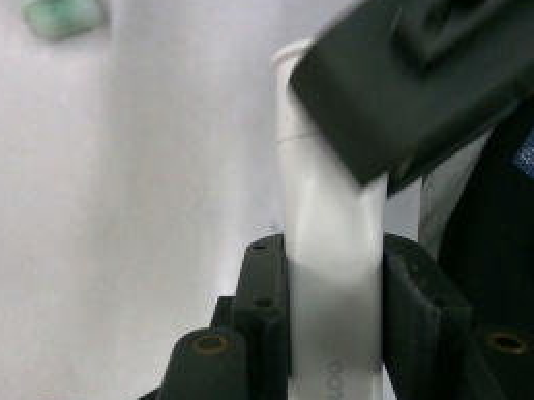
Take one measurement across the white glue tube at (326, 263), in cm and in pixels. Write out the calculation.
Real size ≈ 1.6 cm
Endpoints: (288, 265), (379, 262)
Size in the image = √((379 − 288)² + (265 − 262)²) = 91 px
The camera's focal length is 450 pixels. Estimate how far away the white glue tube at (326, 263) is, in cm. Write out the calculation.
Depth = focal length × real size ÷ size in the image = 450 × 1.6 ÷ 91 = 7.9 cm
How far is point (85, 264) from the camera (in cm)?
14.9
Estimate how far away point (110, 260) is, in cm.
15.1
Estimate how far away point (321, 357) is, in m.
0.080
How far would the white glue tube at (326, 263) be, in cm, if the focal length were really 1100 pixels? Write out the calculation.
Depth = focal length × real size ÷ size in the image = 1100 × 1.6 ÷ 91 = 19.3 cm
